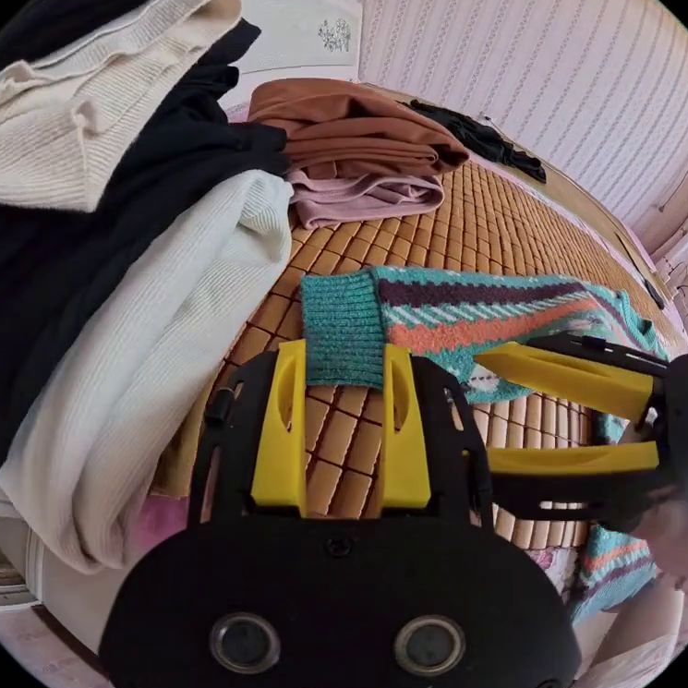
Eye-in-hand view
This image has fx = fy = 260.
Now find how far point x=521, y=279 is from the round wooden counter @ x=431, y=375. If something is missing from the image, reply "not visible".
not visible
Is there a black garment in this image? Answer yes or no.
Yes
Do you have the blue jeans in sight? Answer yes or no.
No
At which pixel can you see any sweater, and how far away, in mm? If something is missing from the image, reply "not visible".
x=475, y=309, 228 millimetres
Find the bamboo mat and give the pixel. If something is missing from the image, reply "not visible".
x=493, y=212
